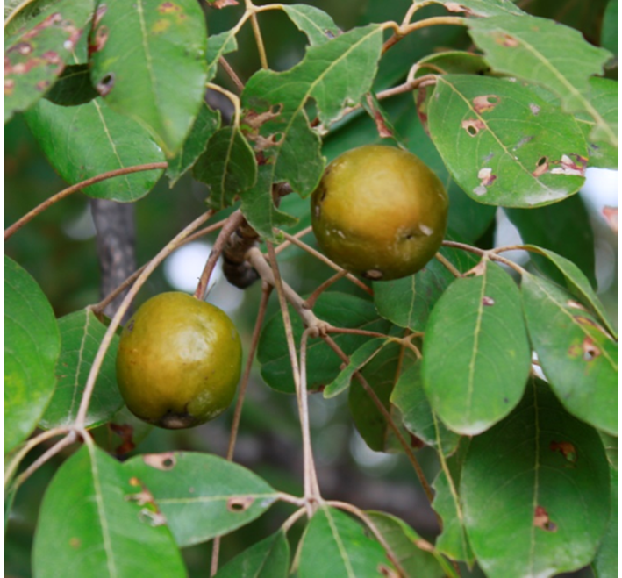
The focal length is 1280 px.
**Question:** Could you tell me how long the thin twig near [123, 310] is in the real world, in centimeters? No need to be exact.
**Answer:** 7cm.

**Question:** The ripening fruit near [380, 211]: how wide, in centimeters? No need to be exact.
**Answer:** 4cm.

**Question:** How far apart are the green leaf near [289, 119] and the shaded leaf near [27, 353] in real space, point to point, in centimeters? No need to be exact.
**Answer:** 9cm.

